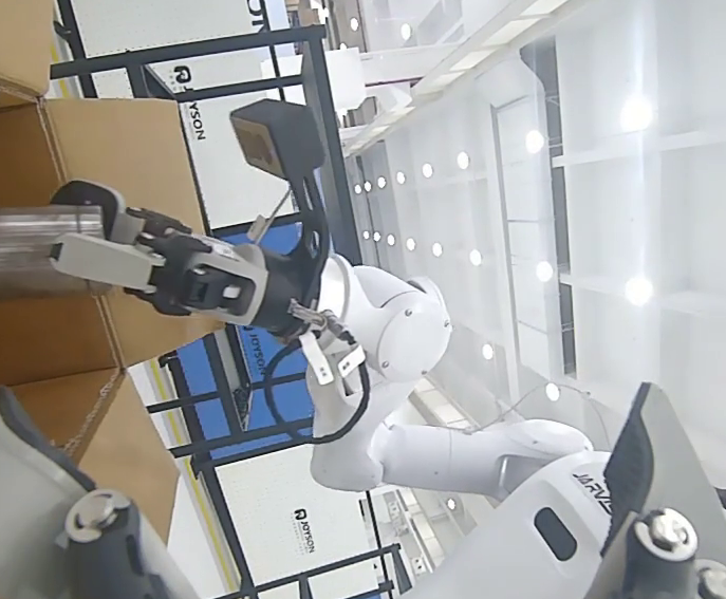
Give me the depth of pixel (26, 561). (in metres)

The z-distance from the camera to pixel (26, 561) is 0.079 metres.

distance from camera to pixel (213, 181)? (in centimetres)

In this image, the depth of pixel (213, 181) is roughly 313.5 centimetres.

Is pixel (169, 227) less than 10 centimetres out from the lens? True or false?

False

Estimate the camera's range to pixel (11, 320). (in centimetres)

Pixel (11, 320) appears at a camera distance of 43.8 centimetres.

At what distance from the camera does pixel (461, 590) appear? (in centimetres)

The camera sees pixel (461, 590) at a depth of 45.7 centimetres.

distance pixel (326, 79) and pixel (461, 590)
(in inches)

Taking depth into account, pixel (326, 79) and pixel (461, 590) are 37.6 inches apart.

